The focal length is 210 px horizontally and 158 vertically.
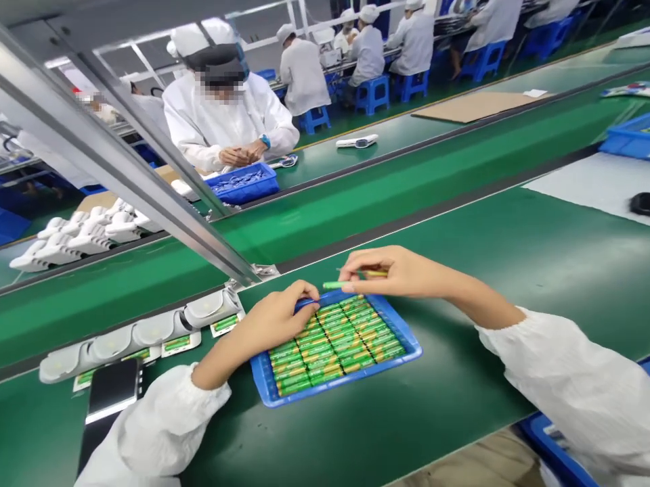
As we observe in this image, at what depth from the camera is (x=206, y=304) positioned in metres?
0.324

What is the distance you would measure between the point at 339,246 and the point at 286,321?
10.73 inches

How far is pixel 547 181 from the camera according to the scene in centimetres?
55.3

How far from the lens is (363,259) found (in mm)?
276

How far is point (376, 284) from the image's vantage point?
0.845ft

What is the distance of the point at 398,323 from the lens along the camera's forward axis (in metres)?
0.283

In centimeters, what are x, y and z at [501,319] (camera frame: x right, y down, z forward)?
(18.0, 10.5, 24.5)

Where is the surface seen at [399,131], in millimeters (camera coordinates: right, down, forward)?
(286, -589, 903)

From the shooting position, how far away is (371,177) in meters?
0.673

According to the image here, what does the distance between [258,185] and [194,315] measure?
0.515 m

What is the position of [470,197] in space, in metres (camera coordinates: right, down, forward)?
(0.339, -0.145, 0.559)

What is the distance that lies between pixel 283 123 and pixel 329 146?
0.781ft

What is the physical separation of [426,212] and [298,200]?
33.6 centimetres

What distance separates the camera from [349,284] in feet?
0.867

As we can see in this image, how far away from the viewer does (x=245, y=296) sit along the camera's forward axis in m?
0.430

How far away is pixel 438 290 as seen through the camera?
0.836 feet
